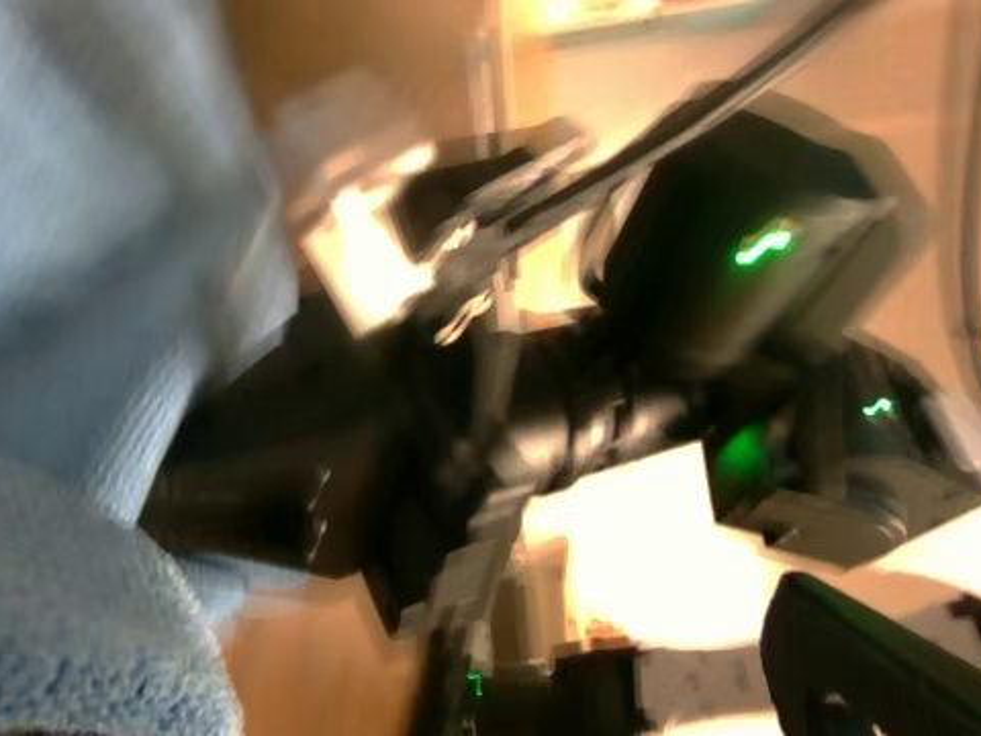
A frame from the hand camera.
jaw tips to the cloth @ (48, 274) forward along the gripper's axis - 0.09 m.
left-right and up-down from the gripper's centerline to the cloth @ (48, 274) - Left 0.10 m, up 0.02 m.
